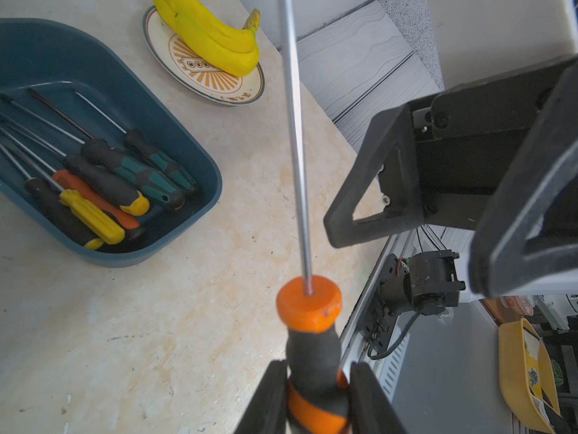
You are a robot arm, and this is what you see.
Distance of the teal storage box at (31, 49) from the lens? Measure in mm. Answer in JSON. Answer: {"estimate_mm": 290}
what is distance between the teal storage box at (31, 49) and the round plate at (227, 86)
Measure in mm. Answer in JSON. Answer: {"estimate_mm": 240}
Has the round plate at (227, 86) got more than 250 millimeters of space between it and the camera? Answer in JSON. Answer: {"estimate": true}
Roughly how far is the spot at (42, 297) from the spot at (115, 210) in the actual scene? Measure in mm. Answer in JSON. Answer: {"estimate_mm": 93}
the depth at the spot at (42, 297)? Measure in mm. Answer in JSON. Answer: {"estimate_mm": 242}
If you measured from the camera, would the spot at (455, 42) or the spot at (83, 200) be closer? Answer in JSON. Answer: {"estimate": "spot at (455, 42)"}
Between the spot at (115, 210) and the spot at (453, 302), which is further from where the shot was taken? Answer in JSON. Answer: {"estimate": "spot at (453, 302)"}
